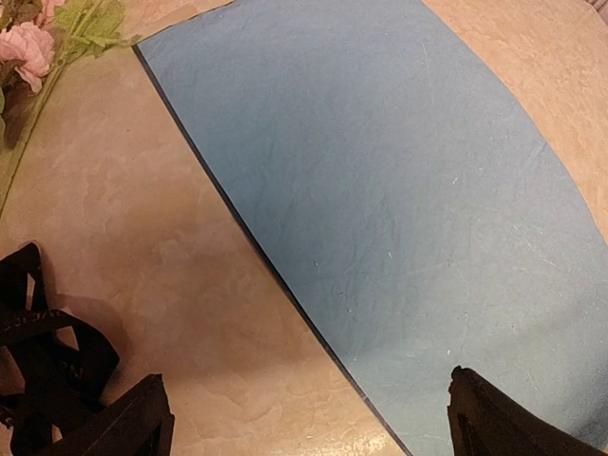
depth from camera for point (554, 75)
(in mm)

287

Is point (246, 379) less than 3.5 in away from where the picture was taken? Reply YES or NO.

NO

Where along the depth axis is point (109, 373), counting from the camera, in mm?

157

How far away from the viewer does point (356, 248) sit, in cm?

19.9

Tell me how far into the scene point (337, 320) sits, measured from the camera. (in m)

0.187

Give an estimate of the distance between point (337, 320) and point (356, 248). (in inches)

1.7

